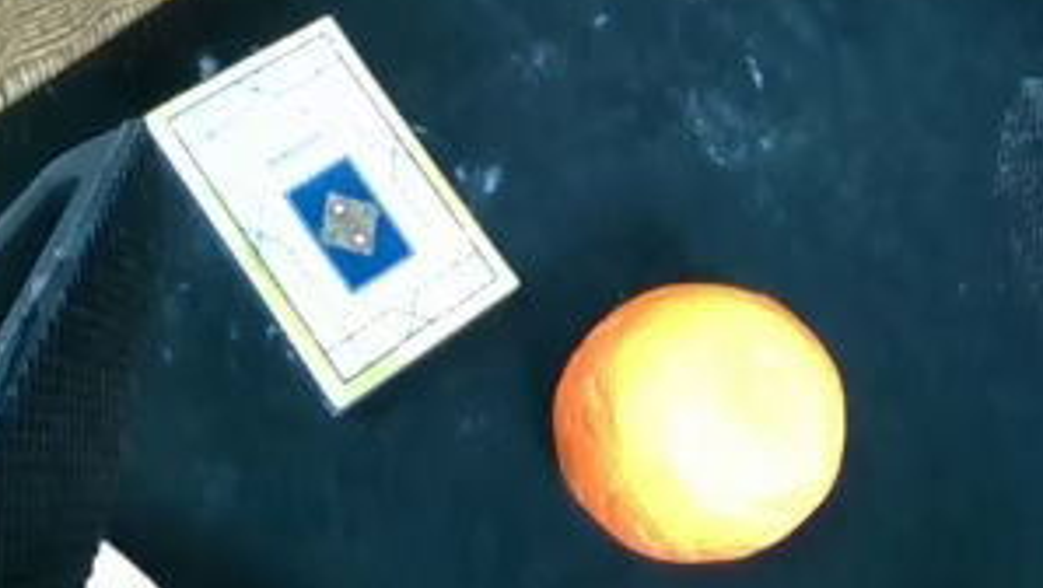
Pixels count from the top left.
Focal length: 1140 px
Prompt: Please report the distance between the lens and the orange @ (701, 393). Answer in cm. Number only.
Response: 26.2

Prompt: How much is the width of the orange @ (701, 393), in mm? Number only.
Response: 70

